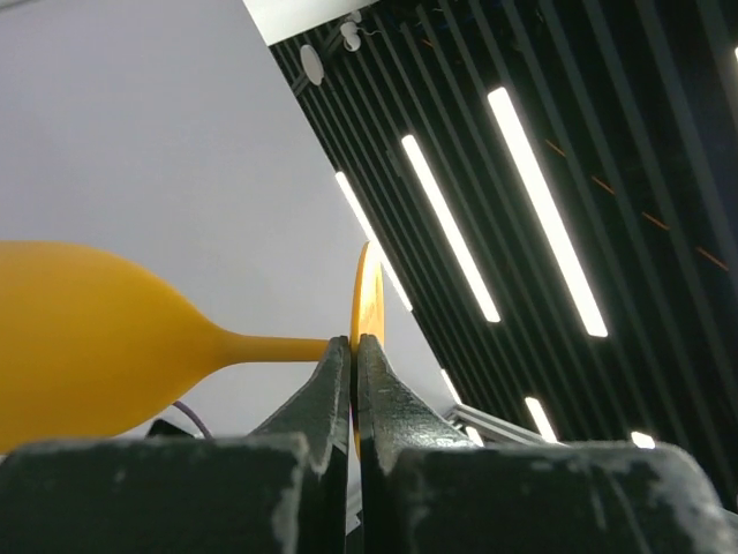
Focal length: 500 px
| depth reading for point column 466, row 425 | 1.01 metres |
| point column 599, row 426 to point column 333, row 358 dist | 2.77 metres |
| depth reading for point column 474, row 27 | 1.95 metres |
